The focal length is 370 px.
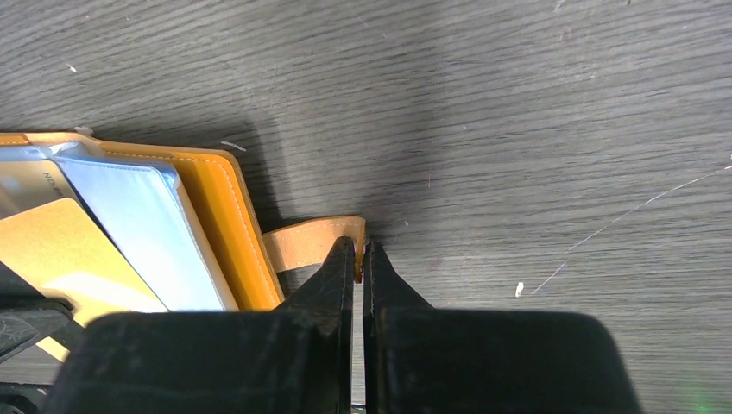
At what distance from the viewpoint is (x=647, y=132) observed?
0.353 ft

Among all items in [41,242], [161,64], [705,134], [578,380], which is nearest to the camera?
[578,380]

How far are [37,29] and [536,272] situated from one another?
19.9 cm

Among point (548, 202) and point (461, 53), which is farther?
point (548, 202)

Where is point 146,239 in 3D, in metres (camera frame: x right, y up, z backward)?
(-0.085, -0.012, -0.142)

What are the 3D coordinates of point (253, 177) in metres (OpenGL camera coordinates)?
(-0.044, 0.012, -0.145)

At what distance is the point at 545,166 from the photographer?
0.391ft

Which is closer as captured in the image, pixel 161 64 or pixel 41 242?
pixel 161 64

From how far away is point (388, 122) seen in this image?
0.398 feet

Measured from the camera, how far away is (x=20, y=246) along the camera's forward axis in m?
0.146

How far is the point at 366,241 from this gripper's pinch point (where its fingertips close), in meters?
0.005

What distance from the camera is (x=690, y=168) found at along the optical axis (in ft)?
0.363

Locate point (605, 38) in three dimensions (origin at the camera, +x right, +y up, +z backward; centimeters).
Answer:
(6.2, 4.4, -9.7)

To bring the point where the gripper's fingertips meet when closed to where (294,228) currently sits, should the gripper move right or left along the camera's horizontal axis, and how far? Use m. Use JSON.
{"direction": "left", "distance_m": 0.026}

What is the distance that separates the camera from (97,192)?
0.452 feet

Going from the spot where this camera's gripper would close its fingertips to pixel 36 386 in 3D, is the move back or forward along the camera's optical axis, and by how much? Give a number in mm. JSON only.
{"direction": "forward", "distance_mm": 166}

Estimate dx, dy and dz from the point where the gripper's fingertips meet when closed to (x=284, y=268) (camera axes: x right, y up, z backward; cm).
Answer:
(-3.2, -0.9, -0.8)

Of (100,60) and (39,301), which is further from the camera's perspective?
(39,301)

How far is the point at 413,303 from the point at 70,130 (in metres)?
0.155

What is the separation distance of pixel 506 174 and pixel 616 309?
0.077 metres

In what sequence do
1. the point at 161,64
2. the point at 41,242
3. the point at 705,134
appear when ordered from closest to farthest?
1. the point at 705,134
2. the point at 161,64
3. the point at 41,242

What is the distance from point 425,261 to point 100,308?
0.491 feet

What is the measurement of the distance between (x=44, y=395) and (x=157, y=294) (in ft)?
0.875

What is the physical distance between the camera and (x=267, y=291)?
15.2 cm

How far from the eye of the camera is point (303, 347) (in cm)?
3.6

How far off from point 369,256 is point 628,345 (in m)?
0.122

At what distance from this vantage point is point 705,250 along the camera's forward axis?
12.5 cm
